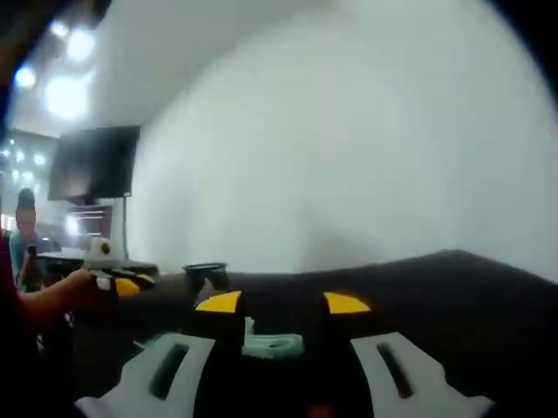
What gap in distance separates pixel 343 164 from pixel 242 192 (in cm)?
45.6

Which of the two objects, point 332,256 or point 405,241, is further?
point 332,256

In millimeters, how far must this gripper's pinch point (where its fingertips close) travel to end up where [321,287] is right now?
326

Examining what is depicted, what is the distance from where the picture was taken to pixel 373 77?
542 millimetres

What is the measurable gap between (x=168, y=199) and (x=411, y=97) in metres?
1.541

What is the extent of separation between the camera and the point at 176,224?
1102mm

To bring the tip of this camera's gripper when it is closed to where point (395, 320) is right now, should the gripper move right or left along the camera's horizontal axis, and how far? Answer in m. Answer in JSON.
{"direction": "right", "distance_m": 0.132}

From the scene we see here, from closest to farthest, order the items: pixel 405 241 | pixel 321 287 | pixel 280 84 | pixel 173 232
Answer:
pixel 321 287 → pixel 405 241 → pixel 280 84 → pixel 173 232

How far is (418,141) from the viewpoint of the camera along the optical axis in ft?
1.544

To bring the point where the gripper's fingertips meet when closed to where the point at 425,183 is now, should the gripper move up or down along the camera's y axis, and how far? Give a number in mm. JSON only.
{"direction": "up", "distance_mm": 142}

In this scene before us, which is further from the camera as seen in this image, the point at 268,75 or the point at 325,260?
the point at 268,75

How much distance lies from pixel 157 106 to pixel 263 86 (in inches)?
55.52

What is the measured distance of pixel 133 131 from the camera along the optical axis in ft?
2.043

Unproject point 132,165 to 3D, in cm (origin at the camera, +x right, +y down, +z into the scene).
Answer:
(-69.2, -20.6, 63.9)

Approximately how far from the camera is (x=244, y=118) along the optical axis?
85.6 centimetres

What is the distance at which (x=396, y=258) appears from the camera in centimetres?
50.4

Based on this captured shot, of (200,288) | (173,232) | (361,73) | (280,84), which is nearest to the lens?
(200,288)

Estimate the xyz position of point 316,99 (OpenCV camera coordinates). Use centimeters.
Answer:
(14.6, -46.6, 67.1)

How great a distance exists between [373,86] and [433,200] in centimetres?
48.9

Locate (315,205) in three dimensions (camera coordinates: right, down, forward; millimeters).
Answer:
(121, -18, 657)

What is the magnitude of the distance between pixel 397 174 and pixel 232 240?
741 mm

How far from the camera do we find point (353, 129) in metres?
0.594

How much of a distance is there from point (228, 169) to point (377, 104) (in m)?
0.735

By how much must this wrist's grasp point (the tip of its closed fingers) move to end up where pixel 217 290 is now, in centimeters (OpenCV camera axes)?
(-12.6, 8.9, 16.7)

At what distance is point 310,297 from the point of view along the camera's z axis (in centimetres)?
36.0

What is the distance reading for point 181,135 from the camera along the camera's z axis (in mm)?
1167

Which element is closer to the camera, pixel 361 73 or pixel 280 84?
pixel 361 73
